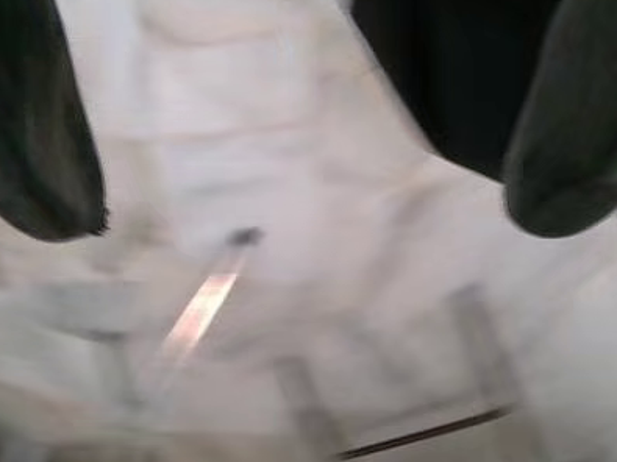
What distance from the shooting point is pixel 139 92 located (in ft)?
3.086

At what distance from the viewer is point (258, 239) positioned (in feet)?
3.549

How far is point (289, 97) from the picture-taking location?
930 mm

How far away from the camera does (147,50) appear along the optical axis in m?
0.909

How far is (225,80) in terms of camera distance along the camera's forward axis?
92.3 centimetres
